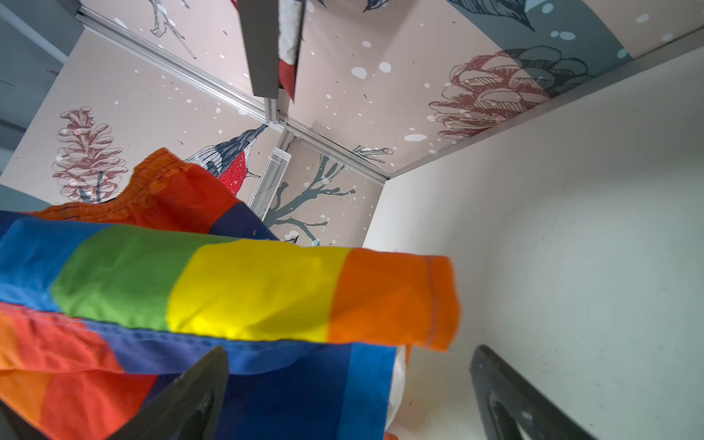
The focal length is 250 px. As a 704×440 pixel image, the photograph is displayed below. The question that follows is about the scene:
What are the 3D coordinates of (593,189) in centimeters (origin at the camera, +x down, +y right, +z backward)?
(-2.5, 24.2, -24.7)

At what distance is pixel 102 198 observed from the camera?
2.220 ft

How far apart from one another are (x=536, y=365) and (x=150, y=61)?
3.408 ft

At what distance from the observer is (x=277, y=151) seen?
70.8 centimetres

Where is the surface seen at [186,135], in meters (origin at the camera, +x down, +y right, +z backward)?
(-0.226, -0.488, -0.734)

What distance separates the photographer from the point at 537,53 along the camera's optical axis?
0.322m

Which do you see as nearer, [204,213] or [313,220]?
[204,213]

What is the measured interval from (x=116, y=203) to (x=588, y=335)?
46.8 cm

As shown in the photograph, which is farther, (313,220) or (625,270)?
(313,220)

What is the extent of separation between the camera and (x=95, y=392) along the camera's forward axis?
190 millimetres

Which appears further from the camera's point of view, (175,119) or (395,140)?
(175,119)

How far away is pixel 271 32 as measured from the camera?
0.240 metres

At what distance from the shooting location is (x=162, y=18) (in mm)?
575

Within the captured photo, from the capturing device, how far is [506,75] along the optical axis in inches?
14.46

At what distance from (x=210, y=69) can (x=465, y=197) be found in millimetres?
741

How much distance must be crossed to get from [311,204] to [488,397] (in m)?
0.774

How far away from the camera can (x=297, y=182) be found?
0.820m
